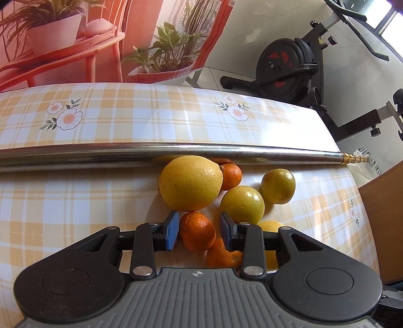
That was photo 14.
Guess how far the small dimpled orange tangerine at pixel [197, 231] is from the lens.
approx. 6.3 in
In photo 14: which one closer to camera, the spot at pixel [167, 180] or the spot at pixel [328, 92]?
the spot at pixel [167, 180]
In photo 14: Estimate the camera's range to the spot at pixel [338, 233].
approx. 10.2 in
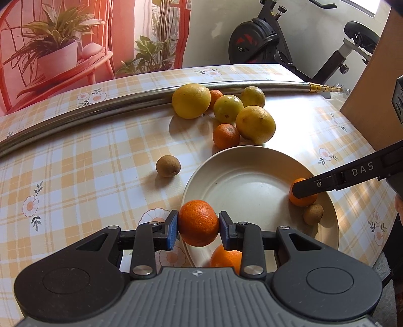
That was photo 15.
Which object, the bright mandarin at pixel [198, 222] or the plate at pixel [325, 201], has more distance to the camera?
the plate
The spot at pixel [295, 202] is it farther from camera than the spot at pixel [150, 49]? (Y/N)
N
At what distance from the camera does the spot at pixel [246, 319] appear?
approx. 1.5 in
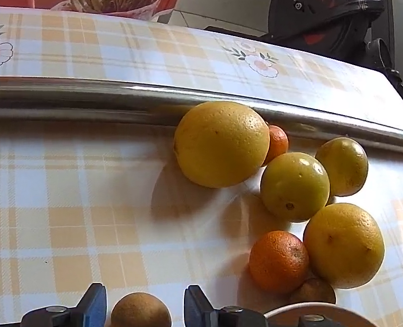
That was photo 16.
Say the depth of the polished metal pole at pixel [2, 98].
approx. 7.5 in
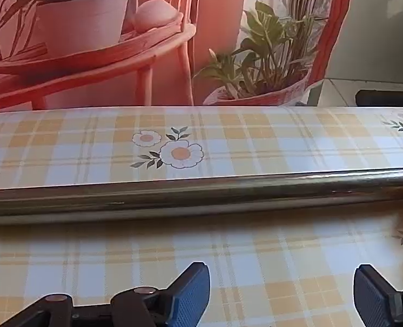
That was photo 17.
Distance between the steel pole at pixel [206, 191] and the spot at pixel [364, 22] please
approx. 51.7 in
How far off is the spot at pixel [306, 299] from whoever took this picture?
approx. 9.7 in
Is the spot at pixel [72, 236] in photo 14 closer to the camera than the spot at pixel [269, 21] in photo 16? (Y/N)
Y
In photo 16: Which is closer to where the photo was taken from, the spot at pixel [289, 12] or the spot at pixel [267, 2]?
the spot at pixel [289, 12]
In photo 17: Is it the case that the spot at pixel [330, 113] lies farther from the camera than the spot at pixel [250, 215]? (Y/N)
Y
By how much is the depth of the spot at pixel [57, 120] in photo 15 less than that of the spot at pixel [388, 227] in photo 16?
3.5 in
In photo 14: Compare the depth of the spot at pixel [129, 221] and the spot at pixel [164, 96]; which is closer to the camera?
the spot at pixel [129, 221]
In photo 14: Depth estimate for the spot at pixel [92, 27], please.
approx. 12.3 in
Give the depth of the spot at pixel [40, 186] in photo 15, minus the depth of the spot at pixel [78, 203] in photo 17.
-3.4 in
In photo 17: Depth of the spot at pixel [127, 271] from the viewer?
approx. 10.2 in
